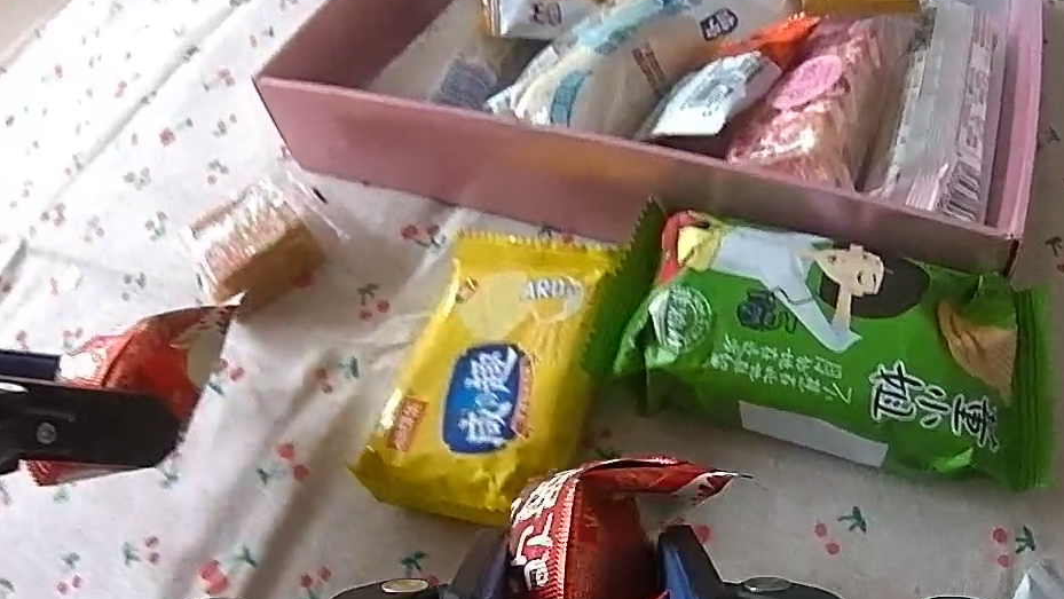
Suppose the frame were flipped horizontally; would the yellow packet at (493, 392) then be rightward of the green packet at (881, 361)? Yes
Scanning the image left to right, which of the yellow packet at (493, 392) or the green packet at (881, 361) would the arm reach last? The green packet
